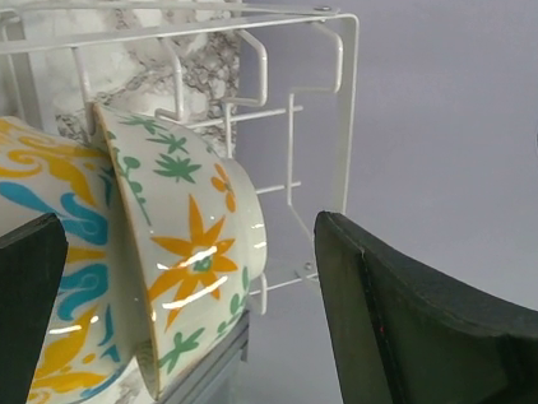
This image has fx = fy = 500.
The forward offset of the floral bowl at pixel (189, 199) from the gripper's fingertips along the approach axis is 16 millimetres.
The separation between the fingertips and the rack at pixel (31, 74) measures 213 millimetres.
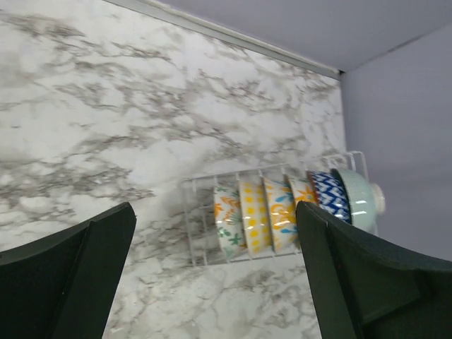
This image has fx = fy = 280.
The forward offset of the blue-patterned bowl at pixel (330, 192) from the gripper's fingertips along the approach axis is 139 millimetres.
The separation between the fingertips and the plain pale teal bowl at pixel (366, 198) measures 304 millimetres.
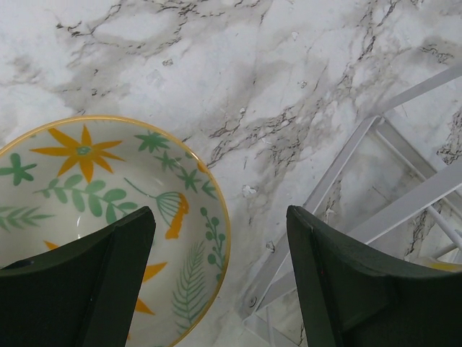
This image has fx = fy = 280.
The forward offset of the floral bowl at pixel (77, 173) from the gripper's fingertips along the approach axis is 24 millimetres.
